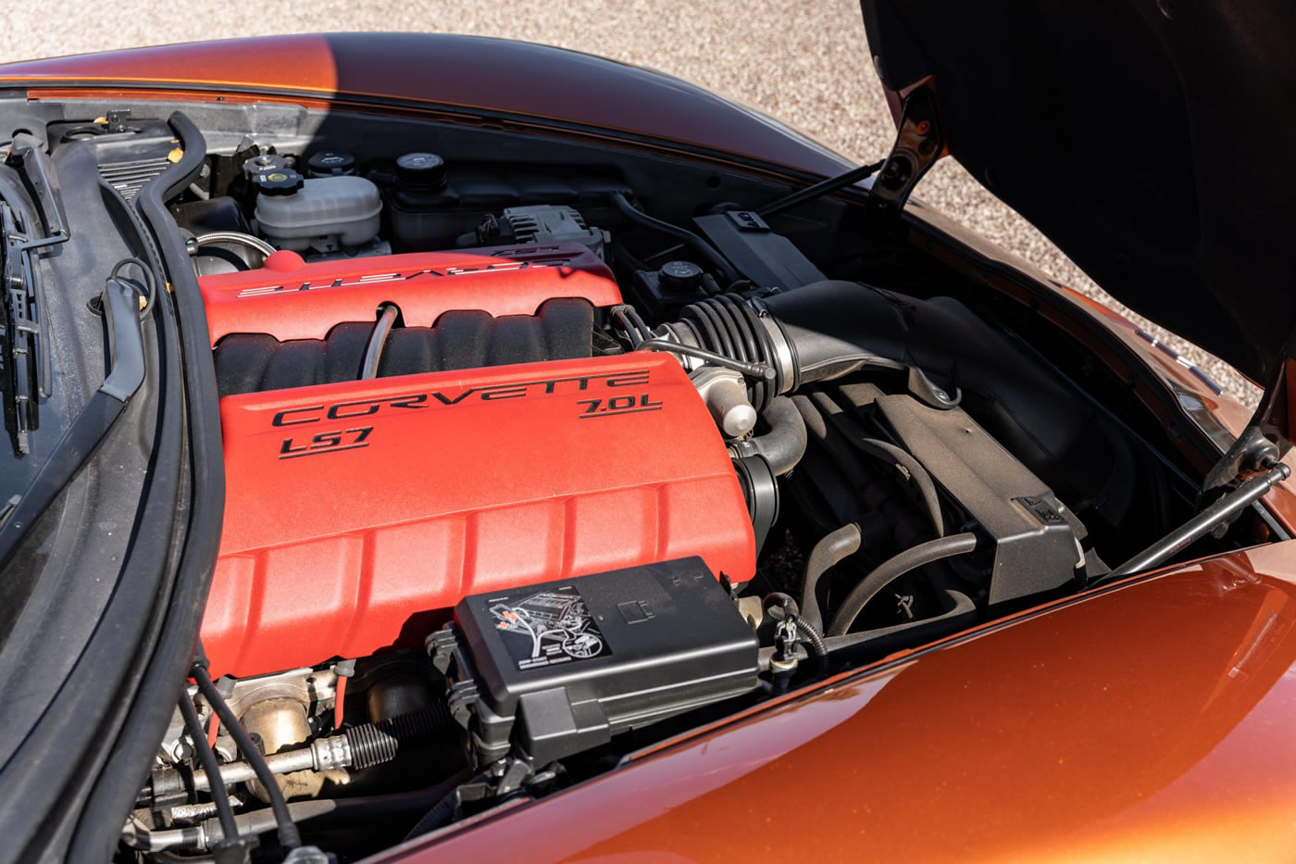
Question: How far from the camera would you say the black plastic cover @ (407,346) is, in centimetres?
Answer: 171.4 centimetres

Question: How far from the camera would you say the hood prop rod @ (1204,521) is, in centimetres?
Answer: 155.3 centimetres

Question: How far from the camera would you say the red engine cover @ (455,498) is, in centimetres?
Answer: 150.9 centimetres

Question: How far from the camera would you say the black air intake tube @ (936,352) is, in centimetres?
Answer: 179.9 centimetres

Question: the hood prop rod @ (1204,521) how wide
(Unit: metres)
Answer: 0.017 metres

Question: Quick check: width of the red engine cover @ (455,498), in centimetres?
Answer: 28.1 centimetres

